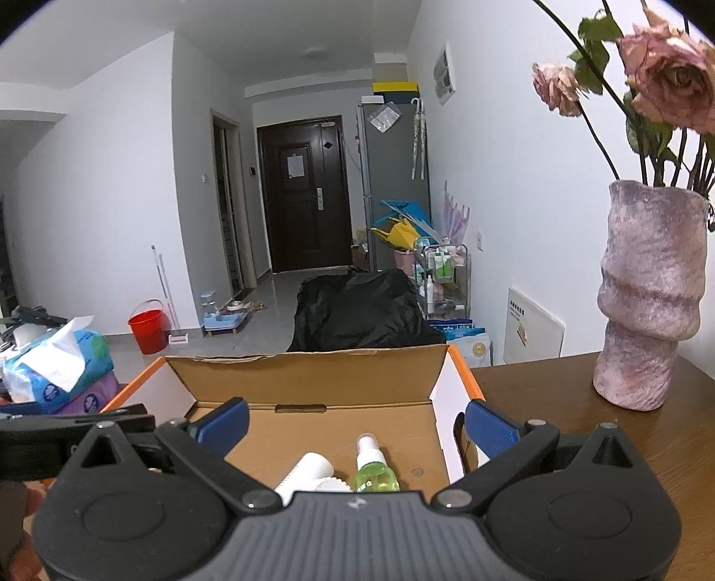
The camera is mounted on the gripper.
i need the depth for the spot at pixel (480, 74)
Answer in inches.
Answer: It's roughly 44.0 in from the lens.
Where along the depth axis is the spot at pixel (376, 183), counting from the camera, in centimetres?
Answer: The spot at pixel (376, 183) sits about 259.6 cm away.
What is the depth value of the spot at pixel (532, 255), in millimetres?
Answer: Maybe 1033 mm.
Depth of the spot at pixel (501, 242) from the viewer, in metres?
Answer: I'd estimate 1.302 m.
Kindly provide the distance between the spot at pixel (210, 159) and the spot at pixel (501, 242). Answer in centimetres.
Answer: I'd say 280.2 cm.
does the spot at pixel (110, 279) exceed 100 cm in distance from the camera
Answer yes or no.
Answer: Yes
